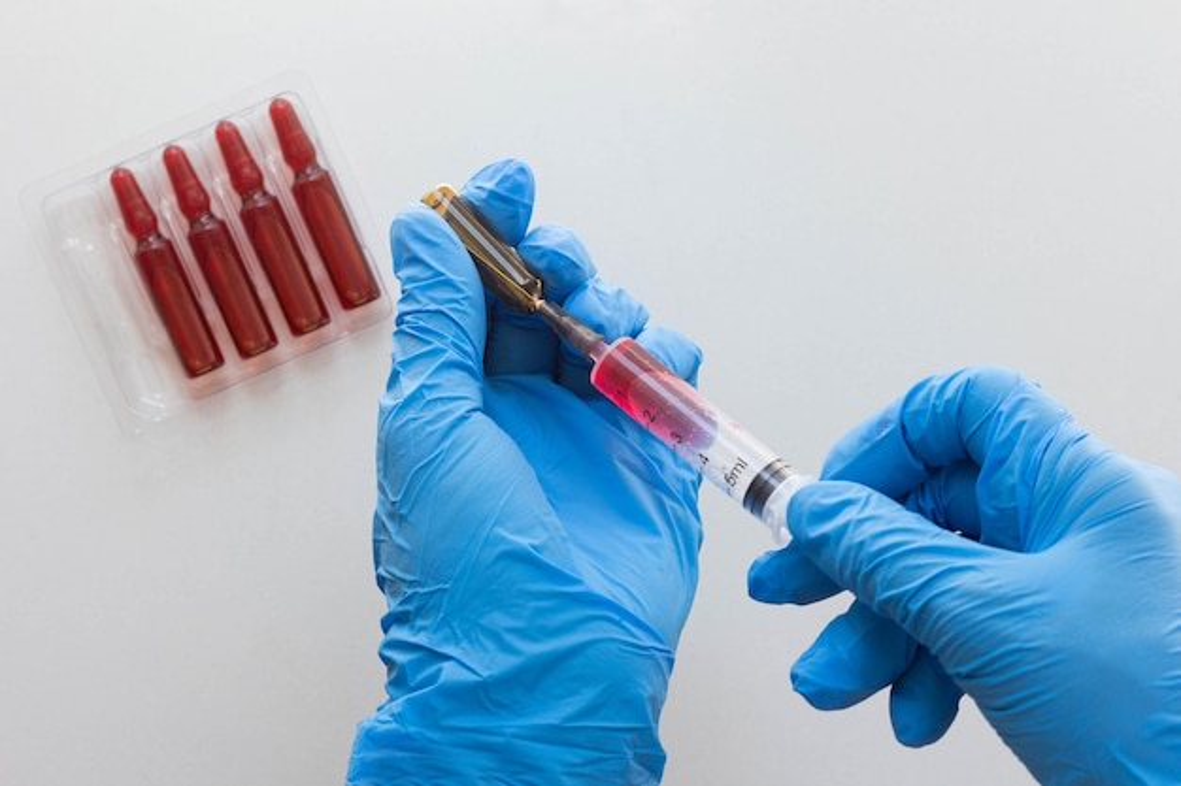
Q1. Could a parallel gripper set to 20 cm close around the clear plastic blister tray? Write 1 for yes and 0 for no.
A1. 1

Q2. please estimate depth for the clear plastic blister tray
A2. 48.9 cm

